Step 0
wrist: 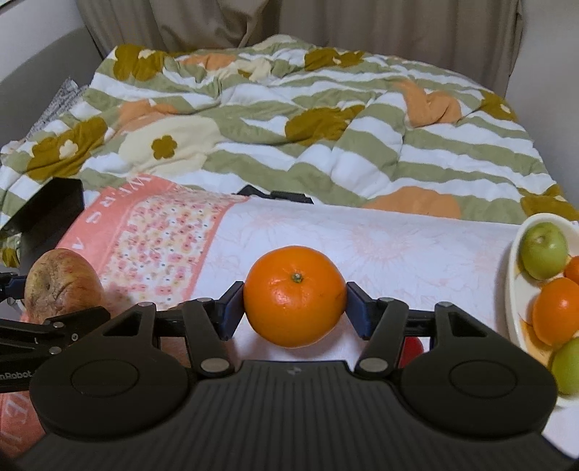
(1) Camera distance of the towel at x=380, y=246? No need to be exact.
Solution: It's 225 millimeters away.
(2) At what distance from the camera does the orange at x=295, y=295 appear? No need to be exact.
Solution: Close to 115 millimeters.
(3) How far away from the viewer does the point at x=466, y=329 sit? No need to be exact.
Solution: It's 71 millimeters away.
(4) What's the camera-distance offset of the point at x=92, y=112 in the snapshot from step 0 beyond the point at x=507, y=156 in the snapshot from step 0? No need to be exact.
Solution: Something like 180 millimeters.
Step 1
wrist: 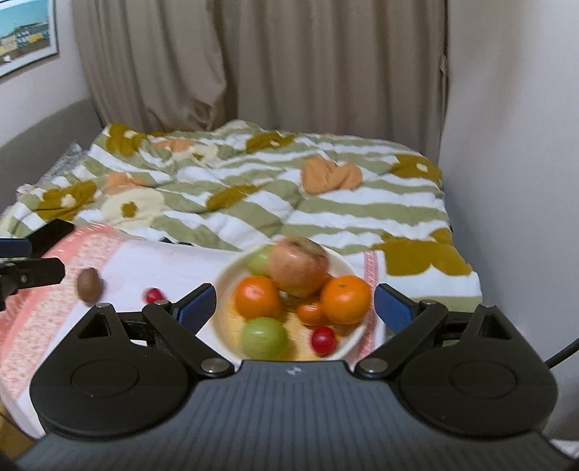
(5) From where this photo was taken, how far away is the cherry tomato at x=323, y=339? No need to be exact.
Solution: That's 277 millimeters.
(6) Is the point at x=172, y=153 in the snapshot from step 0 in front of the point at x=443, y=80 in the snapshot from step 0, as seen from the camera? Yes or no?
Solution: Yes
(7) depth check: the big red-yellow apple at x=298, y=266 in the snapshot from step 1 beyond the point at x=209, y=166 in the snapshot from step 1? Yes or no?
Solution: No
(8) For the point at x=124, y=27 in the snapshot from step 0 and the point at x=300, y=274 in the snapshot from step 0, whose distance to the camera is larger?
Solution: The point at x=124, y=27 in the snapshot from step 0 sits farther back.
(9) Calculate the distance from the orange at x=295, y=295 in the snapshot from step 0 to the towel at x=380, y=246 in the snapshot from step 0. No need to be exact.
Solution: Best guess: 133 millimeters.
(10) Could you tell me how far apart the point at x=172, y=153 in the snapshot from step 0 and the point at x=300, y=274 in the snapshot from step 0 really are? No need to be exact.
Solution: It's about 590 millimeters.
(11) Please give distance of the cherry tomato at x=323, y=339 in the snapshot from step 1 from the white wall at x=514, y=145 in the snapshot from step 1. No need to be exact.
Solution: Roughly 728 millimeters in a straight line.
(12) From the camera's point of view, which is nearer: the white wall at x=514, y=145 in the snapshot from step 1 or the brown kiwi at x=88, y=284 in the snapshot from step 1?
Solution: The brown kiwi is in front.
